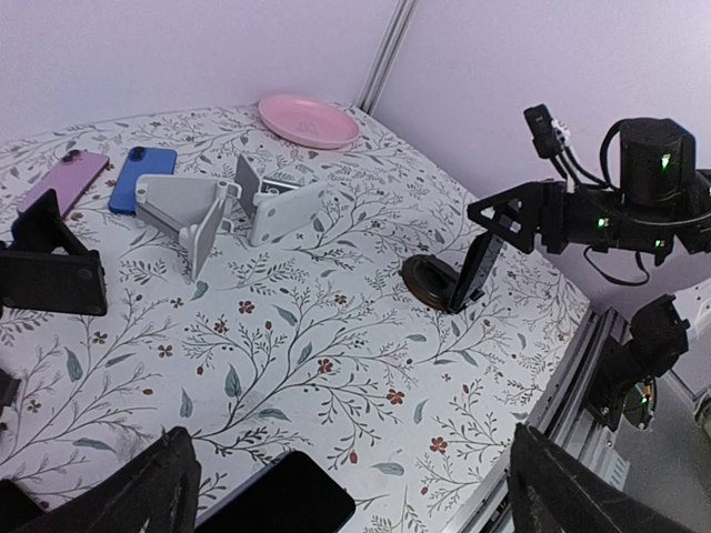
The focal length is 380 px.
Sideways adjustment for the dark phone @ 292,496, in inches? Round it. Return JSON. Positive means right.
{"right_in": -2}

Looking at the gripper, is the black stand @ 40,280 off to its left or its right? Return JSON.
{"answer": "left"}

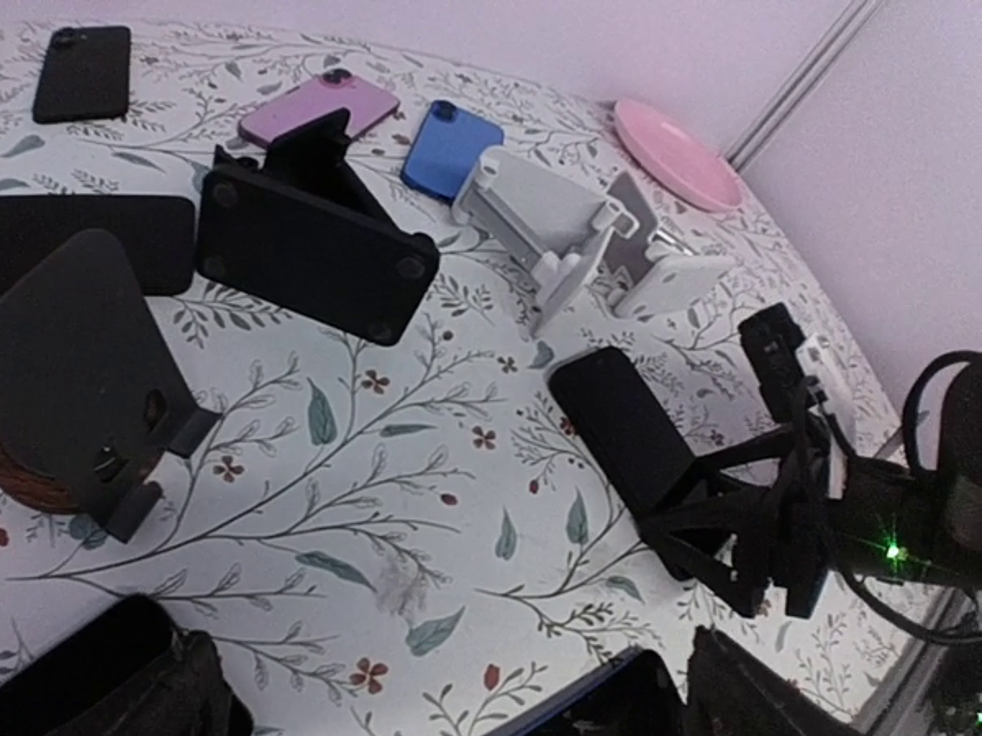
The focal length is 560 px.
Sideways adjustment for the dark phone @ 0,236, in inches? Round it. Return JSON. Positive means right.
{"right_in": -9}

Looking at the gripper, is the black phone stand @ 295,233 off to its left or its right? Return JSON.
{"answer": "left"}

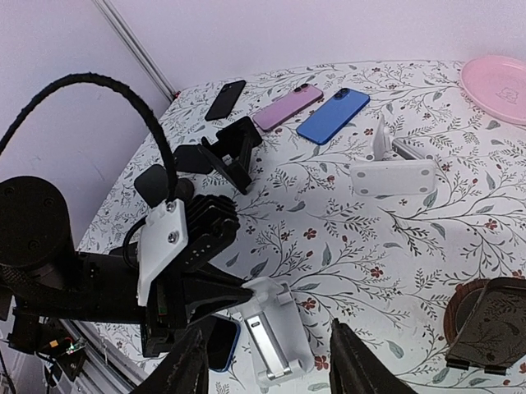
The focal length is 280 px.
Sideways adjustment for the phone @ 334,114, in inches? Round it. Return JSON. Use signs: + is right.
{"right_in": 5}

